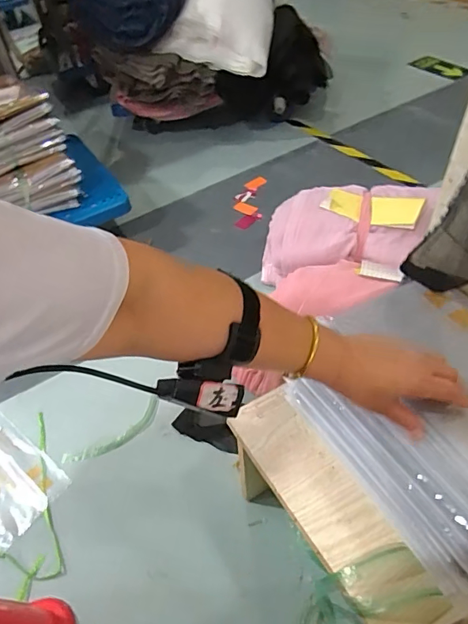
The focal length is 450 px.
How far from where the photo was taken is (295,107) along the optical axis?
72.39 inches

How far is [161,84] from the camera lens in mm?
1657

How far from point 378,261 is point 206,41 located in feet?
3.378

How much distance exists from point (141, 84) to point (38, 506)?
1.437 metres

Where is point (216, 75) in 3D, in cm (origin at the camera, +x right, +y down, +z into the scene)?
(-6.8, -85.4, 167.0)

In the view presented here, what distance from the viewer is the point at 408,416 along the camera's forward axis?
45.8 cm

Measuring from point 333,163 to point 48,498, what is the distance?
1.523 metres

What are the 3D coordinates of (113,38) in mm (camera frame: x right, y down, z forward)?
(-413, -923, 1537)

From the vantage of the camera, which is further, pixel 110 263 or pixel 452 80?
pixel 452 80

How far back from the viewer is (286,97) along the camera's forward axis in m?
1.761

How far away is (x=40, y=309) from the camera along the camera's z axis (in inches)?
9.42

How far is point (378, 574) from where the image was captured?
1.763 ft

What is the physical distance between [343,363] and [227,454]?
623mm

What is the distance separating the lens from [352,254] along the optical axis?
115.2cm

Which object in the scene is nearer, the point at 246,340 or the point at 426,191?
the point at 246,340

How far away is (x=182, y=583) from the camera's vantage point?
0.837 meters

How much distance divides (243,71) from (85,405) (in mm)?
1286

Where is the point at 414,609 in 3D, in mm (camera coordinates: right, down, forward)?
(198, 331, 509)

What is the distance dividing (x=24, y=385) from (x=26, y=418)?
0.080 m

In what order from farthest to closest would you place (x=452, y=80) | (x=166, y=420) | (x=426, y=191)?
(x=452, y=80) > (x=426, y=191) > (x=166, y=420)

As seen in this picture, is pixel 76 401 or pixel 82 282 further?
pixel 76 401

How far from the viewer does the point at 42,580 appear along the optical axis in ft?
2.731

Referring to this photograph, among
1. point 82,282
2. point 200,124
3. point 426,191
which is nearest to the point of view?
point 82,282
